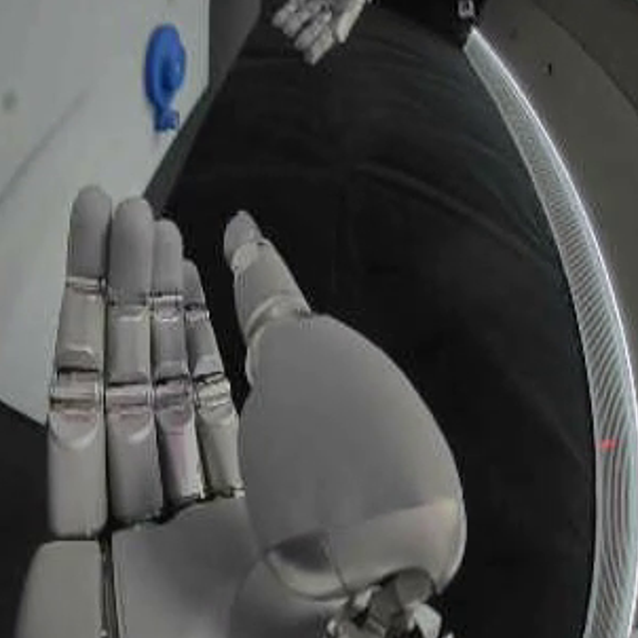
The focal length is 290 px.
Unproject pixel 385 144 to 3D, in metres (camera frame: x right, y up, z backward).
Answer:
(0.282, 0.547, -1.057)

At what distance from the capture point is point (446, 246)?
0.947 m

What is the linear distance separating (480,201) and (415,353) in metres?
0.776

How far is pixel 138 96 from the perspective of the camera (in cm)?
18.1

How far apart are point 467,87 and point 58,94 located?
97.75 inches

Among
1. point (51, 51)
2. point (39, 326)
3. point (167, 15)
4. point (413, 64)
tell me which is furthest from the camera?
point (413, 64)

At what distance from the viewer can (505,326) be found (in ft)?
3.023

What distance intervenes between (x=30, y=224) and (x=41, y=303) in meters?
0.045

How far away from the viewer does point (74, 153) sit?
125mm

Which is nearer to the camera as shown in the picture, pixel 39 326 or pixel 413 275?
pixel 39 326

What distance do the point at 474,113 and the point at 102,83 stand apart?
210.2 centimetres

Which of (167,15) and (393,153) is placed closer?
(167,15)

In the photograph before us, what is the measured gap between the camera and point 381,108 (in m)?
1.169

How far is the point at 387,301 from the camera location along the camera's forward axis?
785 mm

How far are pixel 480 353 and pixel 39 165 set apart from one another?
1005 mm

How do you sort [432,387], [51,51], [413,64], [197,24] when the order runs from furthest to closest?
[413,64], [432,387], [197,24], [51,51]

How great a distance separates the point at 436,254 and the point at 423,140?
0.543 m

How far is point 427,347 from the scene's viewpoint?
30.57 inches

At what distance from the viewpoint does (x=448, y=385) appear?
759 millimetres

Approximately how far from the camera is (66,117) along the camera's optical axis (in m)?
0.107

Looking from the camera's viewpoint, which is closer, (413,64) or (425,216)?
(425,216)

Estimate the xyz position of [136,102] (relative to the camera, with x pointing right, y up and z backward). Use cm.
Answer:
(-14.6, 15.2, -18.0)

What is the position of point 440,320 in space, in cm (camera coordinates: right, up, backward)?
(36.4, -0.1, -82.5)
